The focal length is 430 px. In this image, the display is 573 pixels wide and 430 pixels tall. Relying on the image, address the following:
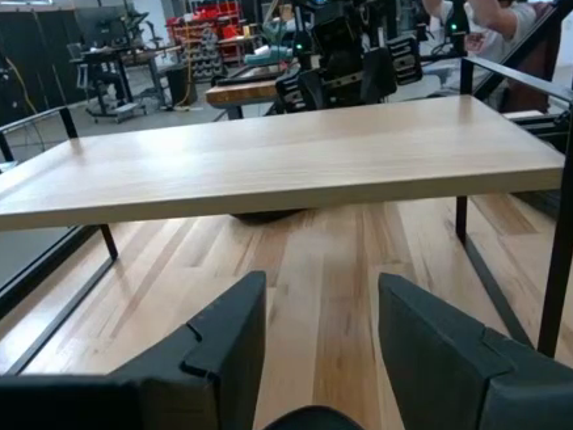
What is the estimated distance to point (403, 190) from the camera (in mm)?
227

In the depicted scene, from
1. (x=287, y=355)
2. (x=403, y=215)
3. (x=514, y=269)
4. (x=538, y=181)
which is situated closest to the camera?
(x=538, y=181)

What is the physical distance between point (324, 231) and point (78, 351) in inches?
11.39

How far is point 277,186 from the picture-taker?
0.238 m

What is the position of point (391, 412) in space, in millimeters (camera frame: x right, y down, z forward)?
(69, 129, 275)

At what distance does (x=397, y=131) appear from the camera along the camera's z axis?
1.023ft

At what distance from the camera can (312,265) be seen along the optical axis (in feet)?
1.478

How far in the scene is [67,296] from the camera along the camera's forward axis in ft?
1.498

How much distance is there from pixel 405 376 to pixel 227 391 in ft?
0.128

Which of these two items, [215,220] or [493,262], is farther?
[215,220]

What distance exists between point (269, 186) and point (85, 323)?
27.7 centimetres

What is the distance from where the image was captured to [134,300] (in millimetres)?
433

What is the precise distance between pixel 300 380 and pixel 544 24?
631 mm

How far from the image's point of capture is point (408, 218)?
51.5cm

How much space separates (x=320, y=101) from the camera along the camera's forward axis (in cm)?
54.6

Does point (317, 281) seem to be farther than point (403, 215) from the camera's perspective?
No

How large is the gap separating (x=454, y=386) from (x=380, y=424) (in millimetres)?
230

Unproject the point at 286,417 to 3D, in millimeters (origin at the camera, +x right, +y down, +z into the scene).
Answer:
(0, 121, 252)

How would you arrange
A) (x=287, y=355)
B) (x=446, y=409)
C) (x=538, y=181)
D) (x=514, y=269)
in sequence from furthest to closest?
1. (x=514, y=269)
2. (x=287, y=355)
3. (x=538, y=181)
4. (x=446, y=409)

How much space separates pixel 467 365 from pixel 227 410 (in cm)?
3.7

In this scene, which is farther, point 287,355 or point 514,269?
point 514,269

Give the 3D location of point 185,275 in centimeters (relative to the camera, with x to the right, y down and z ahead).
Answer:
(-11.1, 6.7, 46.5)

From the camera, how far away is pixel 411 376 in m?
0.082
